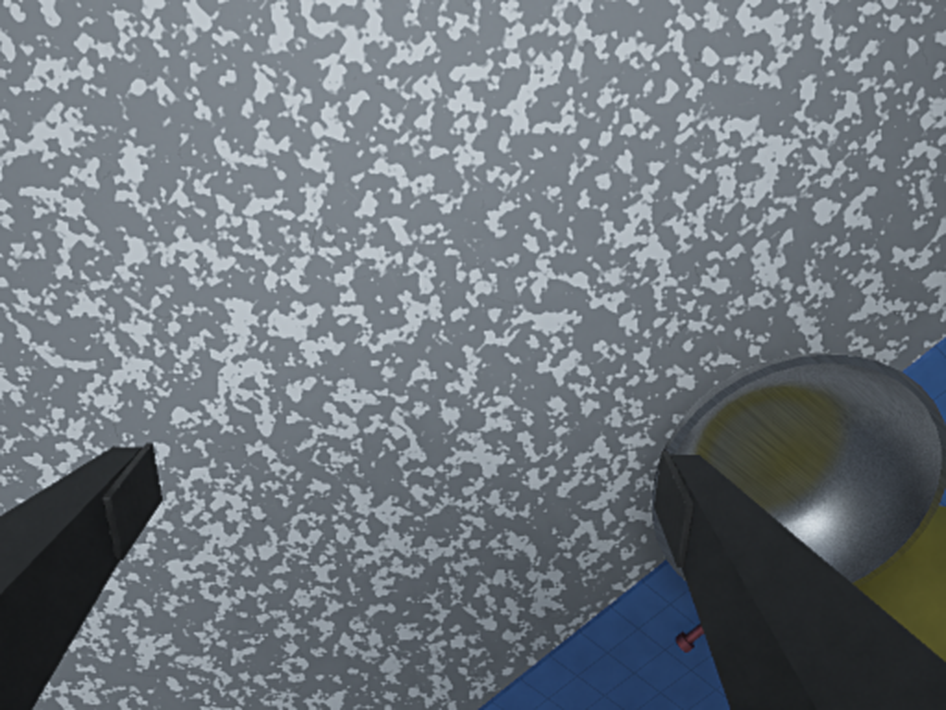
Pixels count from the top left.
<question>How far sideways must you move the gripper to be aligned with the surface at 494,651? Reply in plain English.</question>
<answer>Looks like 0.8 inches to the right.</answer>
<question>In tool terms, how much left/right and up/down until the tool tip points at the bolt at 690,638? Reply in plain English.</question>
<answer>Translate 4.0 inches to the right and 6.1 inches down.</answer>
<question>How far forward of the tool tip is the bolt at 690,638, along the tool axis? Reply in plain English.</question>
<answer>I'd say 4.8 inches.</answer>
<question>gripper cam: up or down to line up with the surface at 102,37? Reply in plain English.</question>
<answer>That's a move up.</answer>
